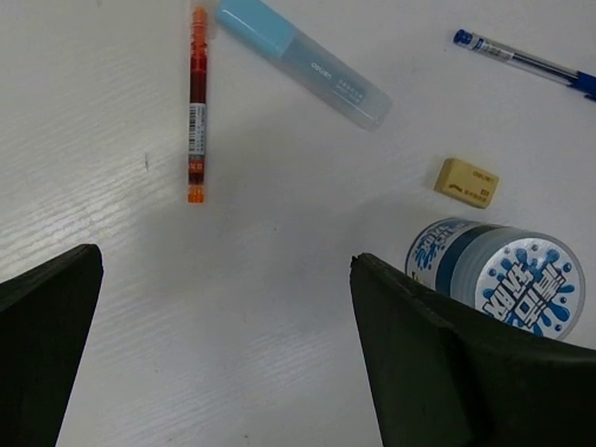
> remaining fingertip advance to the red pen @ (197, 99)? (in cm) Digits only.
13.5
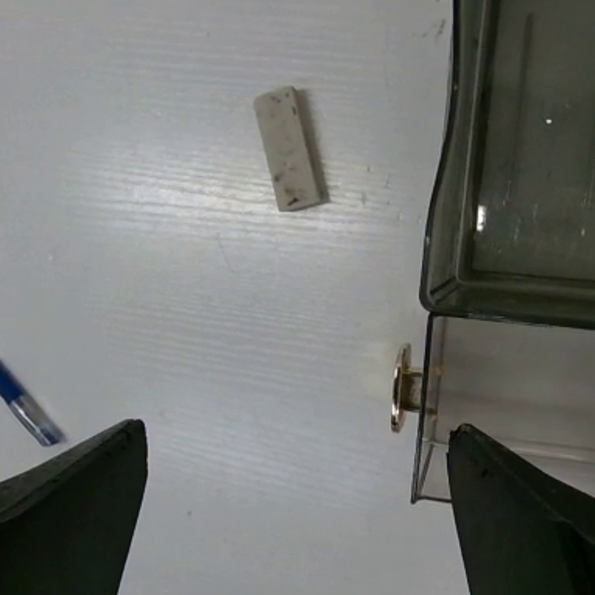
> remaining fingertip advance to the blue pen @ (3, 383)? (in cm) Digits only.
14.1
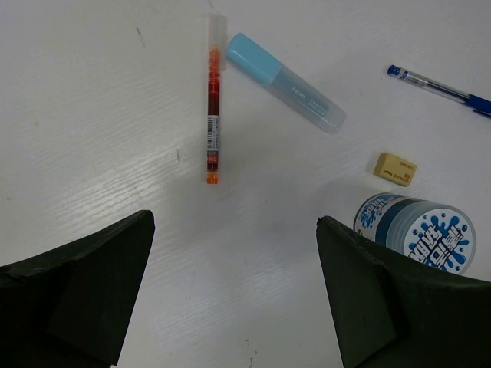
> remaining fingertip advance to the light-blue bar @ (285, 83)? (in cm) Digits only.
14.6
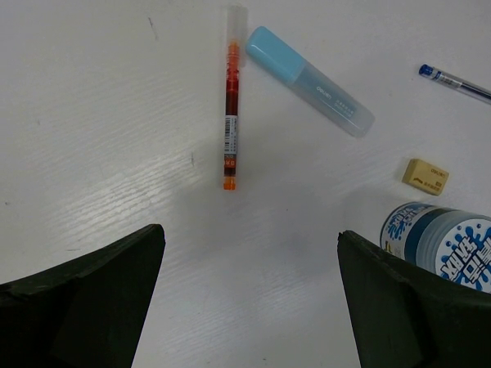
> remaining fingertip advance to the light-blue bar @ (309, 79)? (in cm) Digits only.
14.8
